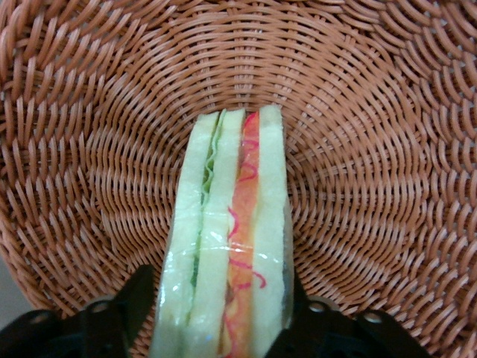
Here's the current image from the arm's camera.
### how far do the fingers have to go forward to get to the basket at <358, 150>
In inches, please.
0.6 inches

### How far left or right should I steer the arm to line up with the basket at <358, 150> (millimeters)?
right by 81 millimeters

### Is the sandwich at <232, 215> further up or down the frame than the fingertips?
up

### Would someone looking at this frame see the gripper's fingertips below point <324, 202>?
yes

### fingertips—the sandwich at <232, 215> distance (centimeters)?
5.8 centimeters

